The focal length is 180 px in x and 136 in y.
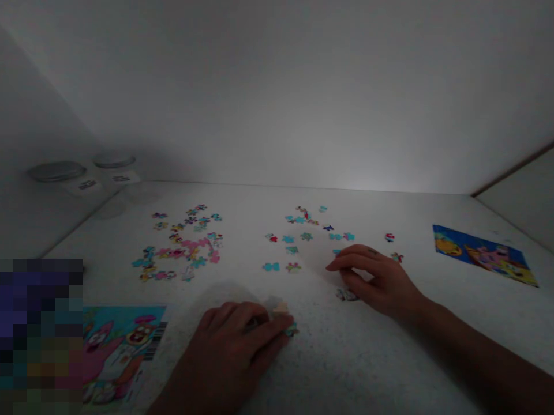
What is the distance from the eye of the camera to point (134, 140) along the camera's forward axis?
1.031ft

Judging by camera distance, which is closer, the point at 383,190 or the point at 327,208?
the point at 327,208

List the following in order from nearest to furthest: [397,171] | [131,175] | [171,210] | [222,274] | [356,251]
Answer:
1. [356,251]
2. [222,274]
3. [131,175]
4. [171,210]
5. [397,171]

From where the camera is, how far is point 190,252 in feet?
0.980

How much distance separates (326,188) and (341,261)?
0.833 ft

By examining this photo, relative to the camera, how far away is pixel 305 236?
0.337m

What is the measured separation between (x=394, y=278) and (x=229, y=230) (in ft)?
0.873

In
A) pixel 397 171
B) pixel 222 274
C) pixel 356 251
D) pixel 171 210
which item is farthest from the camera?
pixel 397 171

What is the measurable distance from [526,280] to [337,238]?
0.331 m

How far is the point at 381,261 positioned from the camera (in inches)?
8.30

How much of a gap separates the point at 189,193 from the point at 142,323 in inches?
11.65

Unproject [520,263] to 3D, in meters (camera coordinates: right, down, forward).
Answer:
(0.456, 0.140, 0.313)

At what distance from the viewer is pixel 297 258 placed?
11.75 inches

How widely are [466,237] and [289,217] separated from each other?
37.7 centimetres

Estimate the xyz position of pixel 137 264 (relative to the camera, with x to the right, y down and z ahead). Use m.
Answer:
(-0.204, 0.111, 0.277)

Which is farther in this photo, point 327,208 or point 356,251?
point 327,208

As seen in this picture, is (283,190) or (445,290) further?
(283,190)

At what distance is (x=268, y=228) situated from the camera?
348mm

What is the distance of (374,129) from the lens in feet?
1.361

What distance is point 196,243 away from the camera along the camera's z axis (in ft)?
1.024

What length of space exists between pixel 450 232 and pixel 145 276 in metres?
0.571

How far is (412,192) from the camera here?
453 millimetres

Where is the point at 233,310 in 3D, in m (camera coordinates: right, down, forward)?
(-0.048, 0.153, 0.204)
